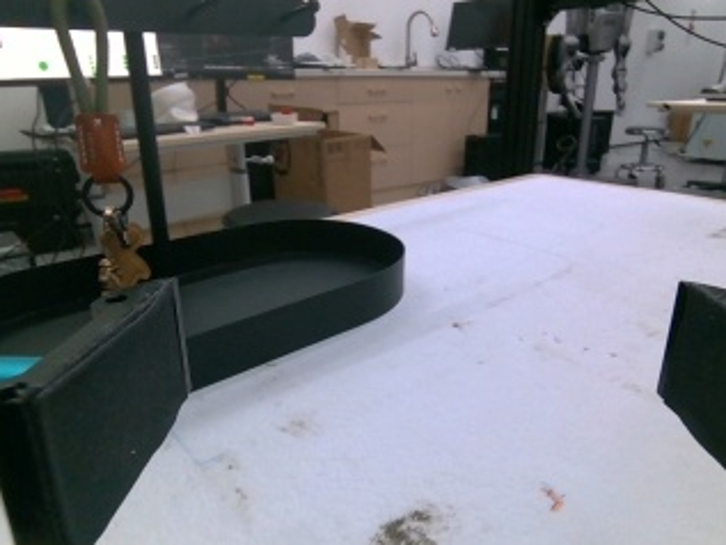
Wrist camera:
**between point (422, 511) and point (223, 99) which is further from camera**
point (223, 99)

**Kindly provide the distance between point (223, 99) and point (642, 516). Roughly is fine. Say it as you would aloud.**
two hundred fourteen centimetres

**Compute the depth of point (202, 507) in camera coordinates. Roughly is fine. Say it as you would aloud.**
eighteen centimetres

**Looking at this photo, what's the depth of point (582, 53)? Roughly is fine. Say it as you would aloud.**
three hundred thirty-six centimetres

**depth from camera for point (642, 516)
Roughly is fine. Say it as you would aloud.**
seventeen centimetres

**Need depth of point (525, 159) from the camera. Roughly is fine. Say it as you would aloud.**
one hundred sixty-three centimetres

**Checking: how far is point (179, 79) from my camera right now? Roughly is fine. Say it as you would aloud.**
one hundred seventy-six centimetres

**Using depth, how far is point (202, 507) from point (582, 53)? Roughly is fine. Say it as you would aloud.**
three hundred eighty-nine centimetres

